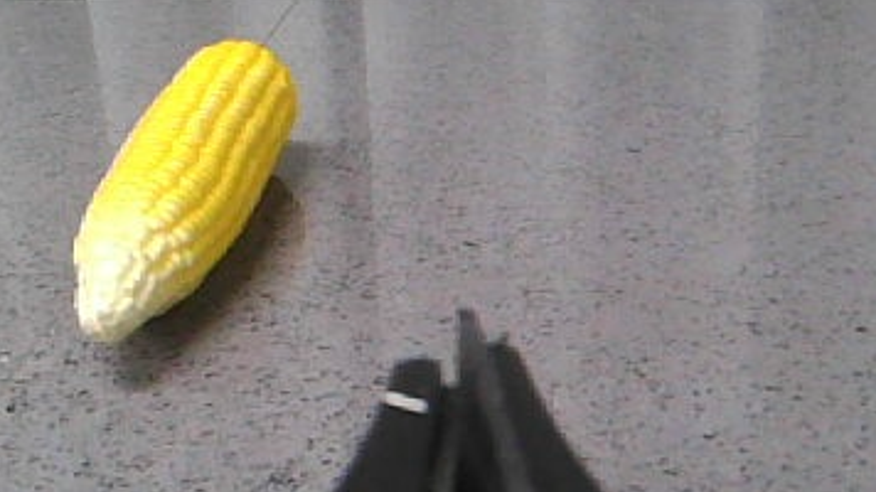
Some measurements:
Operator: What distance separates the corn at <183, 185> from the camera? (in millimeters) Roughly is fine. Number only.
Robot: 361
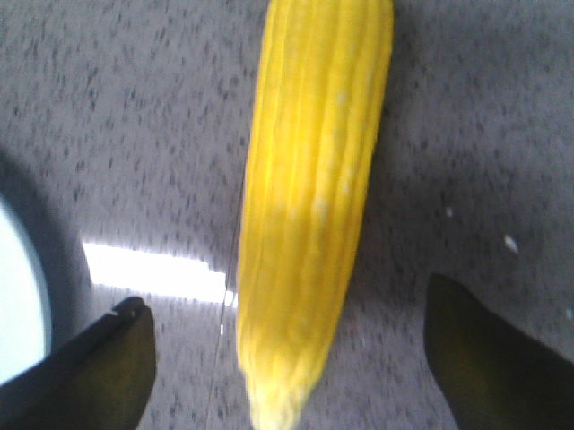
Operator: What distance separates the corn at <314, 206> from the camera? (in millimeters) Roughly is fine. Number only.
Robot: 158
